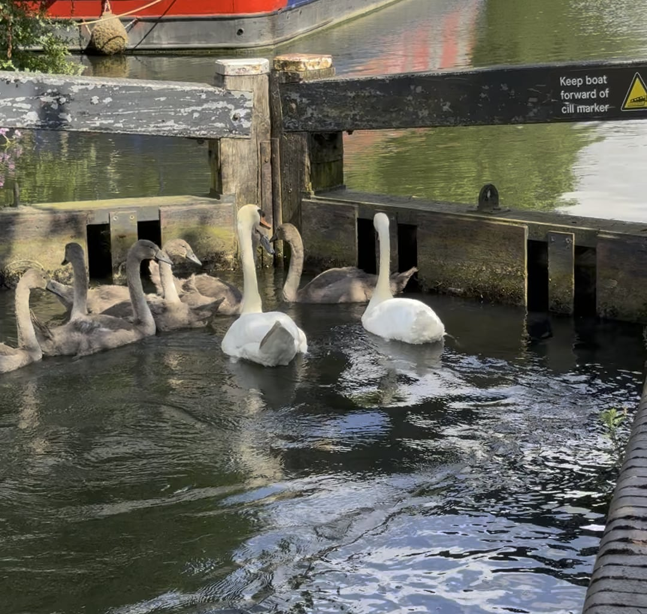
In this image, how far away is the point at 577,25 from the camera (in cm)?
2745

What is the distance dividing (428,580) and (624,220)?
6564 millimetres

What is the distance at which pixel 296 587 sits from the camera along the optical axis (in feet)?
17.0

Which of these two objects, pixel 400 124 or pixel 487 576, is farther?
pixel 400 124

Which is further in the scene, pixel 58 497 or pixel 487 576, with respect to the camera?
pixel 58 497

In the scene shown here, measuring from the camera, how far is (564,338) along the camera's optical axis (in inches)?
343

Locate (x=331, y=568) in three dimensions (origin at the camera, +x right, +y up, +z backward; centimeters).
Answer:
(4, -114, -532)

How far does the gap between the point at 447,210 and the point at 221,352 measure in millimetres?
2413

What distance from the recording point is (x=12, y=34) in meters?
14.5

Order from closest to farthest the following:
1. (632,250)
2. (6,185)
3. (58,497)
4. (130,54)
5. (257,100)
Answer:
(58,497)
(632,250)
(257,100)
(6,185)
(130,54)

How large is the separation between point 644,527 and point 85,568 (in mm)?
2686

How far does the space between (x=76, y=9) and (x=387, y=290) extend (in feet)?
66.4

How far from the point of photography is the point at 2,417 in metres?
7.43

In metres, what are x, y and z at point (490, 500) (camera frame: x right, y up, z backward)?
(0.81, -0.94, -5.94)

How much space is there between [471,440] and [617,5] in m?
26.3

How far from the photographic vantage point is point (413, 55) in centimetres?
2517

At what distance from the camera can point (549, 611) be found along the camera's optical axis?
491 centimetres

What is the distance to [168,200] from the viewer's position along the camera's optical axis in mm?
10820

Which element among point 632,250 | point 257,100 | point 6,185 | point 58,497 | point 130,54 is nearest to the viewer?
point 58,497

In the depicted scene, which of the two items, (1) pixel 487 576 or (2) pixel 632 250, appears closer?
(1) pixel 487 576

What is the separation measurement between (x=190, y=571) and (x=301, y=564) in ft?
1.61

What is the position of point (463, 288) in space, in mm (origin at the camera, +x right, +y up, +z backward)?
(1133, 147, -9859)

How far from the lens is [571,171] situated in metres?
13.8
